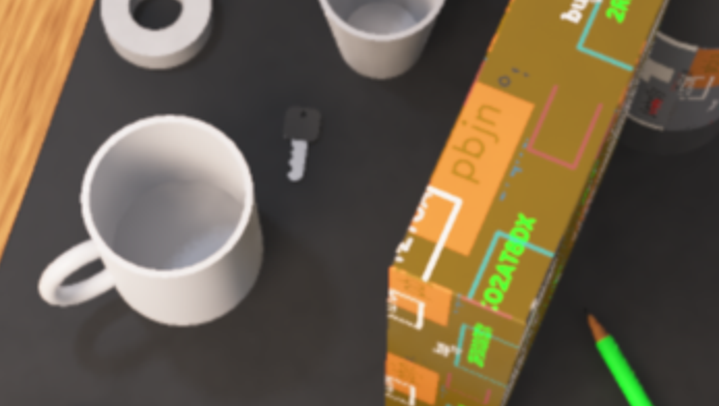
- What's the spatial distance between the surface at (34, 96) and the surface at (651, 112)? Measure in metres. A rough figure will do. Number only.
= 1.08
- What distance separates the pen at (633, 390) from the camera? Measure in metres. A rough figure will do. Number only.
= 0.99
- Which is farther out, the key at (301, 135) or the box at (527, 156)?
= key
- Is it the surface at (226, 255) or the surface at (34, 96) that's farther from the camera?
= surface at (34, 96)
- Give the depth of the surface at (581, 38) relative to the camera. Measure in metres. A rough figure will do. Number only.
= 0.75
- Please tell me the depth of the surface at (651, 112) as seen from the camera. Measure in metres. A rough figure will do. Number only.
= 0.99
